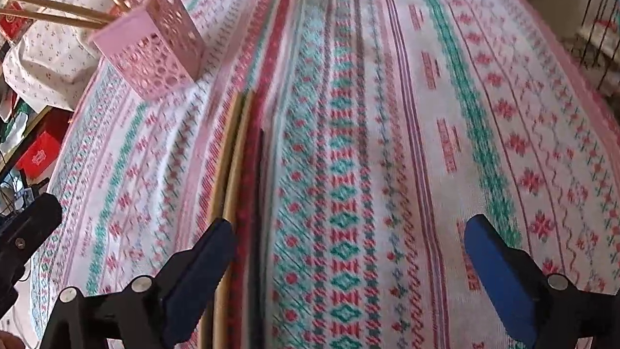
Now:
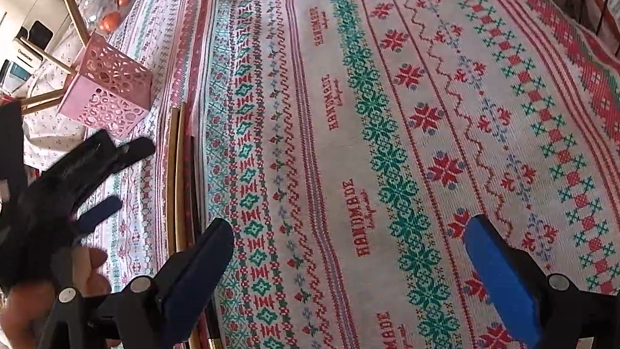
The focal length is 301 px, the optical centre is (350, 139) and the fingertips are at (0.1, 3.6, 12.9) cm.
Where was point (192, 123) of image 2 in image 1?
[264, 116]
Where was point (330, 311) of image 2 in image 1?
[428, 341]
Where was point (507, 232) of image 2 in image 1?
[576, 280]
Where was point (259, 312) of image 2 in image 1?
[335, 340]
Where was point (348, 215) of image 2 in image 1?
[461, 253]
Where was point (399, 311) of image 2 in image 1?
[494, 340]
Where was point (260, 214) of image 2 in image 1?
[357, 236]
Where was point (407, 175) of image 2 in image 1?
[514, 225]
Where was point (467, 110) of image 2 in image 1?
[560, 183]
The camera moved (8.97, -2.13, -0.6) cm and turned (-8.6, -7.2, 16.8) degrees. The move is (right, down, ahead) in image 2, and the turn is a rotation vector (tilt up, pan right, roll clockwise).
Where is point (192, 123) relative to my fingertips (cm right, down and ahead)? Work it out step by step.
Same point in image 1: (264, 116)
Lens distortion: too large to triangulate
Estimated depth ≈ 23.1 cm
Right of the camera ≈ -13.4 cm
Down from the camera ≈ -1.3 cm
Offset = (right, down, depth) − fingertips = (-13.4, -1.3, 23.1) − (0.1, 3.6, 12.9) = (-13.5, -4.9, 10.2) cm
Would the fingertips close on that exact spot? no
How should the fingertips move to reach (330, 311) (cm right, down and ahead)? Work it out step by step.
Same point in image 1: (428, 341)
Lens distortion: too large to triangulate
Estimated depth ≈ 13.3 cm
Right of the camera ≈ -1.0 cm
Down from the camera ≈ 8.6 cm
Offset = (right, down, depth) − fingertips = (-1.0, 8.6, 13.3) − (0.1, 3.6, 12.9) = (-1.1, 5.0, 0.4) cm
Would the fingertips close on that exact spot? no
